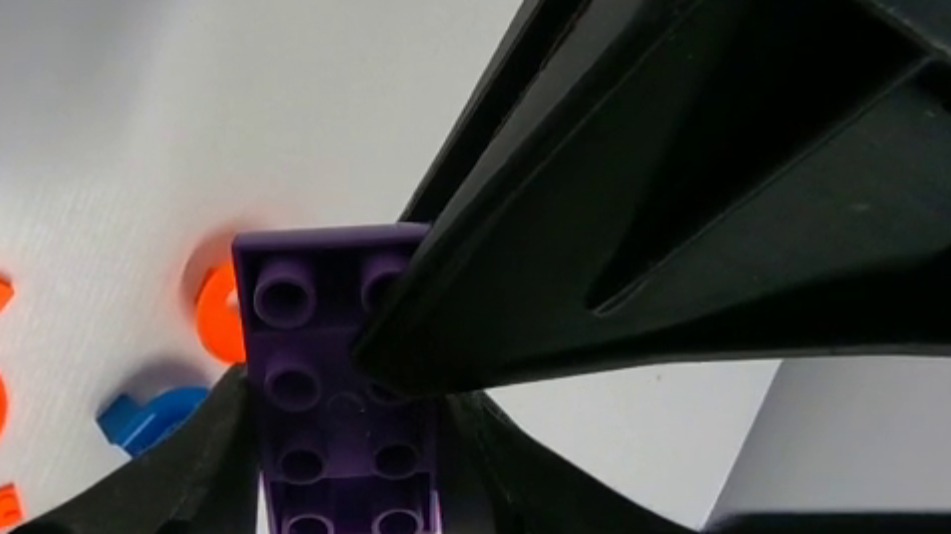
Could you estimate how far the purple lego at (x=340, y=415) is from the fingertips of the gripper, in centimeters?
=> approximately 1.9 cm
